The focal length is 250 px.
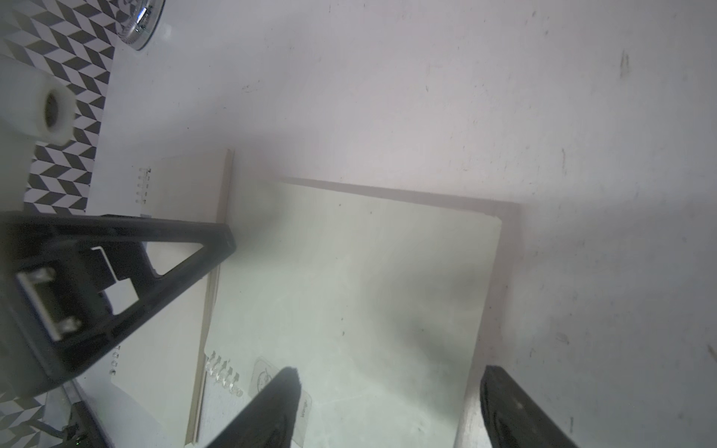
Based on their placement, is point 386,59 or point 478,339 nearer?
point 478,339

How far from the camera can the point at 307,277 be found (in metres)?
0.161

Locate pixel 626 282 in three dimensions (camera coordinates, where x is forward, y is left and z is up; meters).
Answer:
(0.091, -0.096, -0.019)

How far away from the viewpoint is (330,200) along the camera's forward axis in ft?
0.526

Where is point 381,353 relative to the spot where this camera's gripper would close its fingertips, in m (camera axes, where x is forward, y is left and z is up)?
(0.036, -0.005, -0.010)

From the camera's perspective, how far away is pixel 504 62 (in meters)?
0.118

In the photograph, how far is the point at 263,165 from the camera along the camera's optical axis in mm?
198

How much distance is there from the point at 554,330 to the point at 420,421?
70mm

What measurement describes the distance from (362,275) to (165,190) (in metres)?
0.263

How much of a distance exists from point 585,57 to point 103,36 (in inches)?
30.60

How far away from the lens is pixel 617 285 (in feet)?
0.302

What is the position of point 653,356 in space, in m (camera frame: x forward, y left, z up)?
(0.086, -0.099, -0.041)

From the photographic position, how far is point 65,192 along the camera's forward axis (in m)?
0.469

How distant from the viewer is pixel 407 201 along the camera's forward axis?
135 millimetres

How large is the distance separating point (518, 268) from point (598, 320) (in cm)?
3.0

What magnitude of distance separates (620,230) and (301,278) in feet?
0.512

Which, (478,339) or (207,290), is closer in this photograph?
(478,339)

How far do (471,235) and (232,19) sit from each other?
29.9 centimetres

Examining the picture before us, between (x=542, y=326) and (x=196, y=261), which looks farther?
(x=196, y=261)

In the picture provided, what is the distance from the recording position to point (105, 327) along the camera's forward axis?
0.116 meters

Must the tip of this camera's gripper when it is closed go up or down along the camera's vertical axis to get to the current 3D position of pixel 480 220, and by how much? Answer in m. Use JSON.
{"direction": "up", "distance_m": 0.054}

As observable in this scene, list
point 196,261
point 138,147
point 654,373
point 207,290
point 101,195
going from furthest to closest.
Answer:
point 101,195 → point 138,147 → point 207,290 → point 196,261 → point 654,373

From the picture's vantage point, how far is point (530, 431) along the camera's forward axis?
2.44 inches

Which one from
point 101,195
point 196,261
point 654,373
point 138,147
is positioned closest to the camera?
point 654,373

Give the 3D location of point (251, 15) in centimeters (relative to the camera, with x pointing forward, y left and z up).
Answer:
(23.3, 10.4, 18.4)

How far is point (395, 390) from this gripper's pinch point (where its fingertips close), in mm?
41

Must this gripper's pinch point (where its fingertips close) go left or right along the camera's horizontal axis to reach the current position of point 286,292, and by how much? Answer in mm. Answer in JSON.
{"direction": "left", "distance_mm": 57}
